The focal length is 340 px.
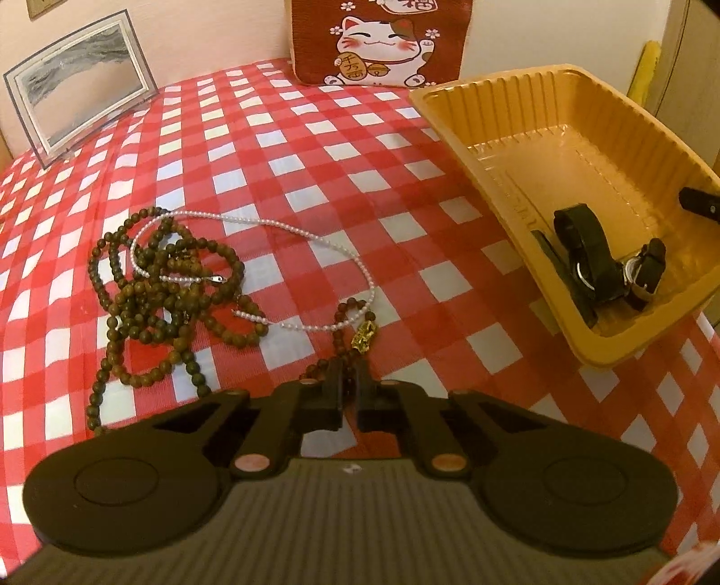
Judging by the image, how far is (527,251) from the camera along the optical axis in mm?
153

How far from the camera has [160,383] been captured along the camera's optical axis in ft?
0.529

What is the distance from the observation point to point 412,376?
0.553ft

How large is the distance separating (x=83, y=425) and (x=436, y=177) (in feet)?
1.058

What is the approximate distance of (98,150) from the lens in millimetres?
324

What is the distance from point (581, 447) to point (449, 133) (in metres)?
0.219

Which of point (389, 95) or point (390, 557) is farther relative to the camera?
point (389, 95)

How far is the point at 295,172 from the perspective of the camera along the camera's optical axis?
0.898 feet

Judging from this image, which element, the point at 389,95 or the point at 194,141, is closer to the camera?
the point at 194,141

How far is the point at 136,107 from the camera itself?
0.382m

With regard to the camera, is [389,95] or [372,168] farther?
[389,95]

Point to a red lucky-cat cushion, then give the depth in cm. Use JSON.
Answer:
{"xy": [378, 40], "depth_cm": 34.8}

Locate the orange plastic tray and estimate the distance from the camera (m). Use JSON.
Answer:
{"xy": [455, 121], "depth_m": 0.277}

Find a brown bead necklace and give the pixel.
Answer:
(157,288)

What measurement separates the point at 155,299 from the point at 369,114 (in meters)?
0.296

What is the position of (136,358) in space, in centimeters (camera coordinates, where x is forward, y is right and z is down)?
(16.9, -13.0, 4.4)

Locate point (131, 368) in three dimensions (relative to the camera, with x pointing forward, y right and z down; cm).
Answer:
(16.5, -13.2, 5.0)

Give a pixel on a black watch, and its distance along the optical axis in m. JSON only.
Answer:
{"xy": [590, 266], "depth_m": 0.178}

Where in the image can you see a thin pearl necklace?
[314,236]

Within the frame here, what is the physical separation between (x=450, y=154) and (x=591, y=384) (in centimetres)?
23.9

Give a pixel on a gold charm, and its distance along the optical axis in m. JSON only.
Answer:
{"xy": [363, 338], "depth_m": 0.178}

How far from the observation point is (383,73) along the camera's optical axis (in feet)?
1.258

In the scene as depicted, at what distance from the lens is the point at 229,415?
7.7cm
